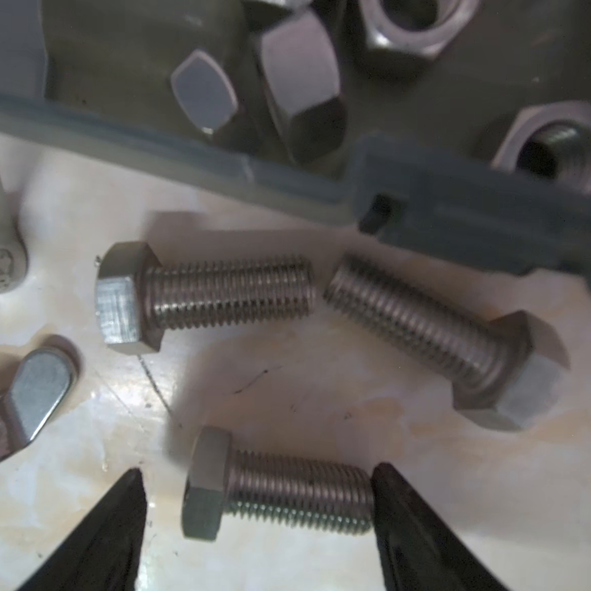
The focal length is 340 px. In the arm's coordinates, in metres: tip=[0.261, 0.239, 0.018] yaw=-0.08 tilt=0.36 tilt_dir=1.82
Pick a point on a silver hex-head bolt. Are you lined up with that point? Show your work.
Silver hex-head bolt: at (274, 494)
Spot straight below the gripper: (263, 491)
Error right in the picture ≈ 0.003 m
Error up in the picture ≈ 0.002 m
Picture right, in the arm's axes = (cos(yaw), sin(yaw)) = (cos(-0.08), sin(-0.08)) = (0.997, -0.080)
Picture up, in the arm's axes = (-sin(yaw), cos(yaw)) = (0.080, 0.997)
Move = error right × picture right + error up × picture up = 0.003 × (0.997, -0.080) + 0.002 × (0.080, 0.997) = (0.003, 0.002) m
Target = tip + move = (0.261, 0.239) + (0.003, 0.002) = (0.264, 0.241) m
Distance to move = √(0.003² + 0.002²) = 0.004 m
Lined up (within 0.02 m)? 0.004 < 0.02, so yes
